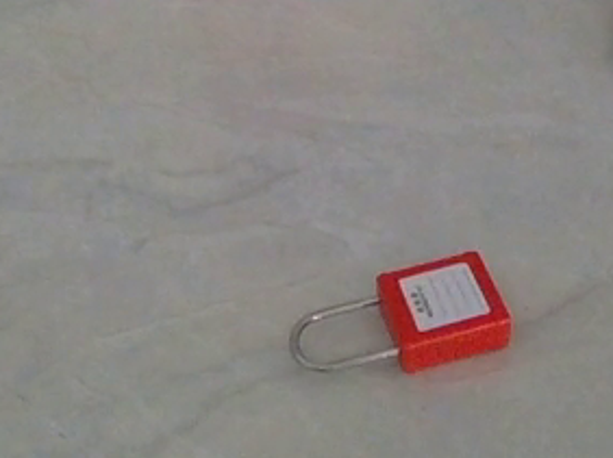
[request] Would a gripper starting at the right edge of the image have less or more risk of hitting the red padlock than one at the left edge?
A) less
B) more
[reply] B
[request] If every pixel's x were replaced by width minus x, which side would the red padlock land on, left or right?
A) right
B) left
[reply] B
